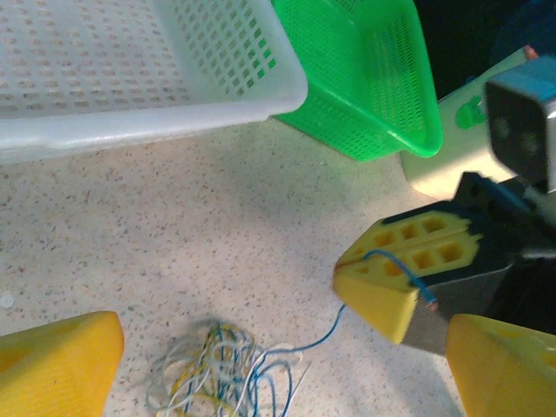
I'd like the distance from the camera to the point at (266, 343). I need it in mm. 295 millimeters
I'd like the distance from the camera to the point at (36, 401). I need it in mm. 64 millimeters
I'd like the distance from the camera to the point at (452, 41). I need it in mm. 648 millimeters
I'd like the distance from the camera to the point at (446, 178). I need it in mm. 504 millimeters
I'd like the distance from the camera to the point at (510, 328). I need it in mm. 80 millimeters
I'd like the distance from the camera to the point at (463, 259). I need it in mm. 139 millimeters
